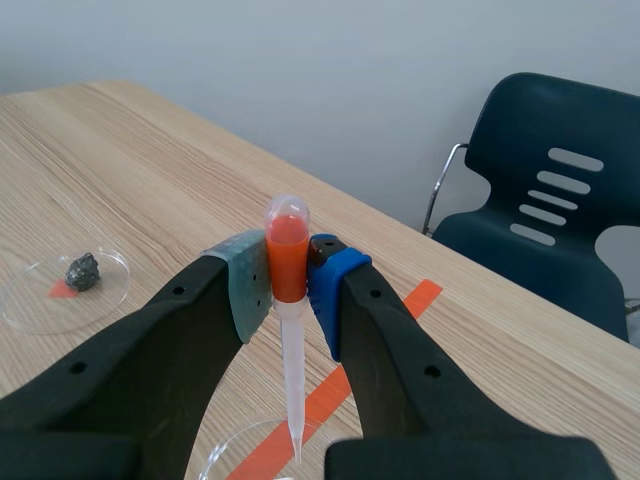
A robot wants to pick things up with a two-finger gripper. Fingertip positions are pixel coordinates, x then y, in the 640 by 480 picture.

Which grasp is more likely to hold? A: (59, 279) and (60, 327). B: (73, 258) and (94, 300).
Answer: B

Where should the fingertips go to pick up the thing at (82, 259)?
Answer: [[51, 280], [114, 272]]

